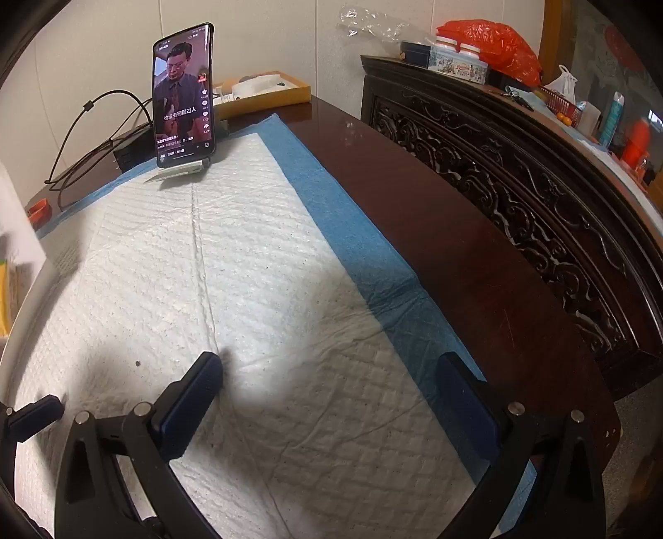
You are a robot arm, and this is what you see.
I'd like to know the distance between the carved wood cabinet located at (518, 166) and the surface at (416, 443). Use cm. No need to be exact. Answer in JSON.
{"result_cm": 43}
Point to a dark wood table. Answer in JSON.
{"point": [435, 257]}
